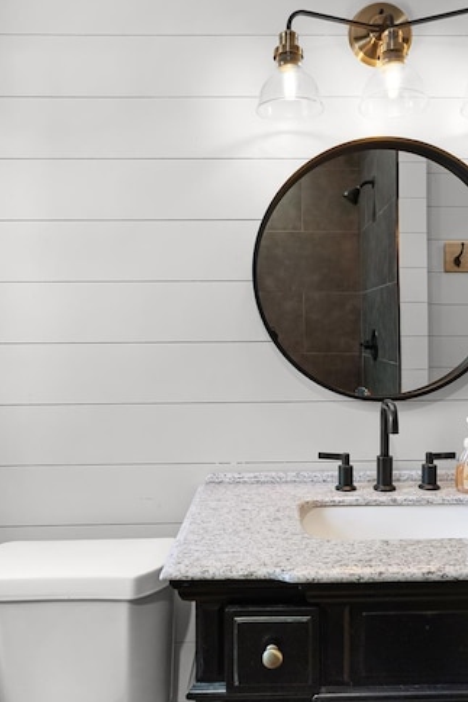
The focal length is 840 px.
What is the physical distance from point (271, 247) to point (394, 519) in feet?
2.34

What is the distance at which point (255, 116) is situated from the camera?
2069 millimetres

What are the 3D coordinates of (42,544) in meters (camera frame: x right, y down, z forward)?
(-0.44, 0.44, 1.90)

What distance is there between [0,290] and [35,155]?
328 mm

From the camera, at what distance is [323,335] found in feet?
6.67

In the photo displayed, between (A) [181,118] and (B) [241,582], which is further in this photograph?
(A) [181,118]

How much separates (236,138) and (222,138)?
3 centimetres

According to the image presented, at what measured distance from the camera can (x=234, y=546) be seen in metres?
1.37

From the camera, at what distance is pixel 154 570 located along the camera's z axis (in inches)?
67.5

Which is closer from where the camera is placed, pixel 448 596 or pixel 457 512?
pixel 448 596

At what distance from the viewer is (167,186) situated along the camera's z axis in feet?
6.80

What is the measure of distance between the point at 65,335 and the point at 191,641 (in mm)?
813

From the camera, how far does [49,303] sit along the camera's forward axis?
2.06 m

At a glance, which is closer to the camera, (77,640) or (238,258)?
(77,640)

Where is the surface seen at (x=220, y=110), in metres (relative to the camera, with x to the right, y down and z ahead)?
(-0.03, -0.56, 2.08)

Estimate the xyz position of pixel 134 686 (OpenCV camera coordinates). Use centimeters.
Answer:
(-21, 70, 170)

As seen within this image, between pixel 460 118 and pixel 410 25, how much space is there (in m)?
0.24

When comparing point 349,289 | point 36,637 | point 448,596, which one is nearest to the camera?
point 448,596

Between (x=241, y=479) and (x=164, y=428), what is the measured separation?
22 centimetres

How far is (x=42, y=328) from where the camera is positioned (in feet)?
6.77

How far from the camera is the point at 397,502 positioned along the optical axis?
5.83ft

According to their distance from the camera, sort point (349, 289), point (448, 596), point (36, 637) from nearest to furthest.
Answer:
point (448, 596)
point (36, 637)
point (349, 289)

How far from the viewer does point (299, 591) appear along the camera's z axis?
1285 mm
